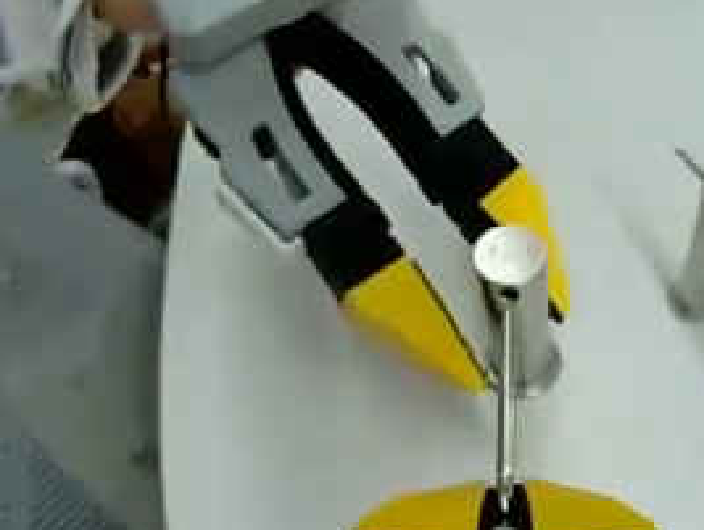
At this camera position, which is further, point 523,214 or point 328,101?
point 328,101

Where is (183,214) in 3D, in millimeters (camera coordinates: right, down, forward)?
(-95, -26, 302)

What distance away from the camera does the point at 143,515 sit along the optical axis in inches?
8.28

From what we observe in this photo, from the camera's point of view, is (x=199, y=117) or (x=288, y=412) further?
(x=288, y=412)

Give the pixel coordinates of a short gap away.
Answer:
(507, 439)

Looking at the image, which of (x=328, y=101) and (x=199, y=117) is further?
(x=328, y=101)

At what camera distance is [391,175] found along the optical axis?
0.886 ft

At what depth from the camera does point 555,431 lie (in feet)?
0.555

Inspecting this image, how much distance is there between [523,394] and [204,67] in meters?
0.147

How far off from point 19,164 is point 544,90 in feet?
0.904

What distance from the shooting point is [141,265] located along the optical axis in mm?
281

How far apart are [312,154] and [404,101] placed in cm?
3.6

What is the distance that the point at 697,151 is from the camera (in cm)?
22.1

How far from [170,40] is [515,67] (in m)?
0.220

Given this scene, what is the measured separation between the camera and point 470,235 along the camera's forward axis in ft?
0.563

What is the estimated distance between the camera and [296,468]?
19.1 cm

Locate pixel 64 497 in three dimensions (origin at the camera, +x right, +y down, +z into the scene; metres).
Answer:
(-0.121, 0.091, 0.190)

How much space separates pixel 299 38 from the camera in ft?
0.564
